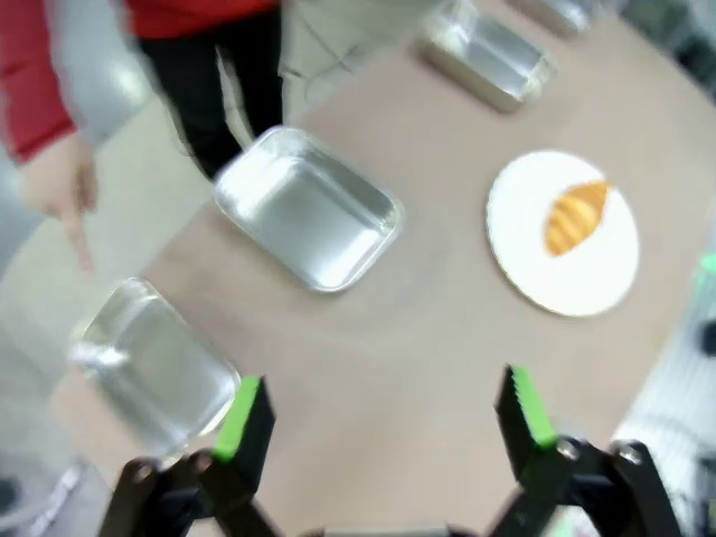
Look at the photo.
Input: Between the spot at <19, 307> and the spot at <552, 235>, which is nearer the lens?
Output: spot at <552, 235>
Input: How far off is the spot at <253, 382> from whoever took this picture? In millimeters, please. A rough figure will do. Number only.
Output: 129
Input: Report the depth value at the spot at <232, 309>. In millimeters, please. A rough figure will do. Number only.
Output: 442
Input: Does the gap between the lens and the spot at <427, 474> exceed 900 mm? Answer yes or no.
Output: no
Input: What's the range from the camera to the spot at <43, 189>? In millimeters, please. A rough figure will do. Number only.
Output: 323
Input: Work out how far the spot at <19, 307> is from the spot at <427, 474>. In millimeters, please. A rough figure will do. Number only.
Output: 1782
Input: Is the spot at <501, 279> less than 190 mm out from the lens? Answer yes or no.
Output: no
